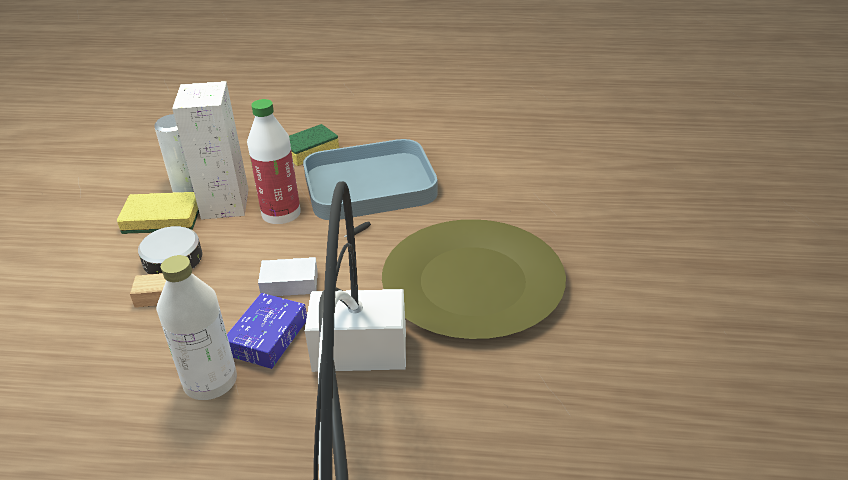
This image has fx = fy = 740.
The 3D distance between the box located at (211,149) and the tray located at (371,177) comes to 27.4 centimeters.
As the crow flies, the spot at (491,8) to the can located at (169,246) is 113.0 centimeters.
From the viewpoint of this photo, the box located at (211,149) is 108.9 centimeters away.
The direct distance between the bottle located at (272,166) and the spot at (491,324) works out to 40.3 centimeters.
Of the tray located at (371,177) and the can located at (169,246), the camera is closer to the can.
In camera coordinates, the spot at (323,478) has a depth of 54.2 centimeters.
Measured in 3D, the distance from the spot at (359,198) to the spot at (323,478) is 69.5 centimeters.
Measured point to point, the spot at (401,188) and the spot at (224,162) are 28.5 centimeters apart.
